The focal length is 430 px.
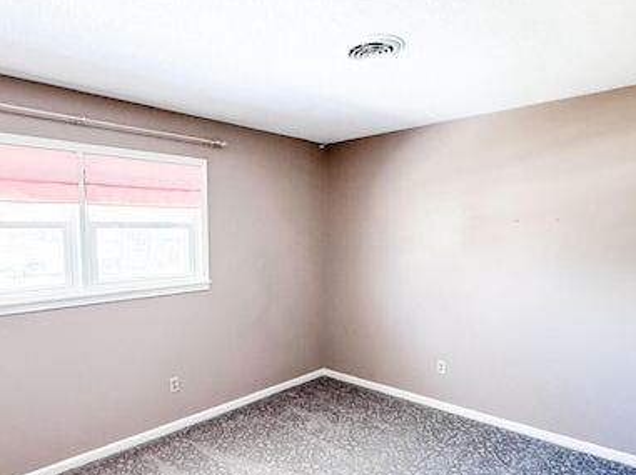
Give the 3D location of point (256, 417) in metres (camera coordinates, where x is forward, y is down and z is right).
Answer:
(3.34, 1.47, -0.52)

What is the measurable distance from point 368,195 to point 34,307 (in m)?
2.88

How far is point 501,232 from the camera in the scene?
11.2 feet

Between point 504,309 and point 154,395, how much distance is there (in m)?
2.68

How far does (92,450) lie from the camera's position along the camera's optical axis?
2558 mm

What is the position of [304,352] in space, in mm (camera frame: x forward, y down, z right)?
(4214, 1161, -159)

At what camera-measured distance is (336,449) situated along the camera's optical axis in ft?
9.50

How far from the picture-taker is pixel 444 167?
145 inches

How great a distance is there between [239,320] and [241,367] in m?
0.41

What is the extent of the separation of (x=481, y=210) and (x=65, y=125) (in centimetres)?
297

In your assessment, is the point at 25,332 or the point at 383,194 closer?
the point at 25,332

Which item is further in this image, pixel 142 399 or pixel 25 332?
pixel 142 399

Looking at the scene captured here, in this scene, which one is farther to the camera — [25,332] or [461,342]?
[461,342]

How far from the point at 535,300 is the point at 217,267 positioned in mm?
2360

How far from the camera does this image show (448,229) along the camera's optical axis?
3.66 metres

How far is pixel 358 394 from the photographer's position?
12.9ft

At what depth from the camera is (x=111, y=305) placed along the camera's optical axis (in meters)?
2.71

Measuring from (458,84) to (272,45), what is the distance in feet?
4.03

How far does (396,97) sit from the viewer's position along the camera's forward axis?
297 centimetres

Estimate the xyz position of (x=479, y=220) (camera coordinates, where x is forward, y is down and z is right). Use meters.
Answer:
(3.50, -0.11, 1.20)

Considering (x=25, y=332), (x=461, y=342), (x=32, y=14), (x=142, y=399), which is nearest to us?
(x=32, y=14)

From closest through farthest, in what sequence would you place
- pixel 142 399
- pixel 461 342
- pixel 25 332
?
pixel 25 332 → pixel 142 399 → pixel 461 342

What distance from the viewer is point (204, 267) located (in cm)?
330
